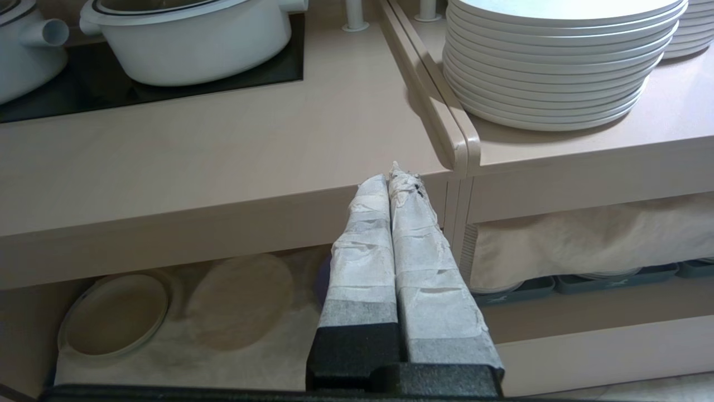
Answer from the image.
| distance camera to point (504, 34) | 35 cm |
| point (650, 190) distance from lens | 43 cm |
| direct distance point (462, 171)–point (504, 34) | 14 cm |
| point (462, 171) depth from viewpoint | 38 cm |
